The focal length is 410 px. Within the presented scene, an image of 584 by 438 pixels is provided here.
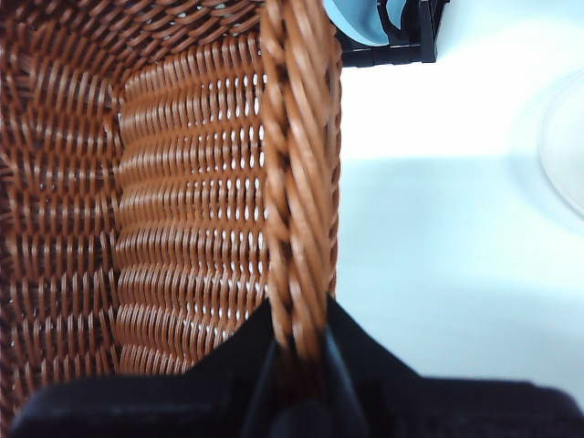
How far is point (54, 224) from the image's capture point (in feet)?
0.77

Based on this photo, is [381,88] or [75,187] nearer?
[75,187]

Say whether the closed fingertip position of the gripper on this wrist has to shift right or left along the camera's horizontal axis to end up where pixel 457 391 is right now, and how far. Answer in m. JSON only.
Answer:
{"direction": "right", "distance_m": 0.021}

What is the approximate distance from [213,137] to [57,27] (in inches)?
4.06

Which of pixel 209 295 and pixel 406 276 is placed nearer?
pixel 209 295

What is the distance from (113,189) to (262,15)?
0.18 m

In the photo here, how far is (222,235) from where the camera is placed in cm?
19.9

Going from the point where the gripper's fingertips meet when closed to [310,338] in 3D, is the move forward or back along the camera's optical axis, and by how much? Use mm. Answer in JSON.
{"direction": "back", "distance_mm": 24}

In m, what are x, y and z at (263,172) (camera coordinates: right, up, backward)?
(-0.016, 0.020, -0.187)

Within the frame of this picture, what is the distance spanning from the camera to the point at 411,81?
0.49 metres

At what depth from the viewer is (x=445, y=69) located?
18.83 inches

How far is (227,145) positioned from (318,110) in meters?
0.11

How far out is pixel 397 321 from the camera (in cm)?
35.3

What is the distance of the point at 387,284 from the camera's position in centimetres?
37.3

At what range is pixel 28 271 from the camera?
0.735 feet

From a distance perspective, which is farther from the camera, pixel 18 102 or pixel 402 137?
pixel 402 137

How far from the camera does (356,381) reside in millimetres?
76

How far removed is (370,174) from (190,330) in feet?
0.94

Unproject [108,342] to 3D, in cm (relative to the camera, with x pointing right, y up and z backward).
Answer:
(-11.2, -7.3, -24.2)

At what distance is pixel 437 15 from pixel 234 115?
403 mm

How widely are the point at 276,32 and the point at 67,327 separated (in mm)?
211

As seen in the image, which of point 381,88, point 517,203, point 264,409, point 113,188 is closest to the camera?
point 264,409

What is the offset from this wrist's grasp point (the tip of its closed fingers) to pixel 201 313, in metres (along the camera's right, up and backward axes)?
(-0.049, -0.018, -0.080)

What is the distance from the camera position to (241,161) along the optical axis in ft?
0.64

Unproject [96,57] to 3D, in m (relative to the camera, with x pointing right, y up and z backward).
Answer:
(-0.115, 0.090, -0.233)

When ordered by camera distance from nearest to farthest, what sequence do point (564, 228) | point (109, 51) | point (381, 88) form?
point (109, 51) < point (564, 228) < point (381, 88)

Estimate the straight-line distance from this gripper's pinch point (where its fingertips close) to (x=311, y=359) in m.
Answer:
0.02
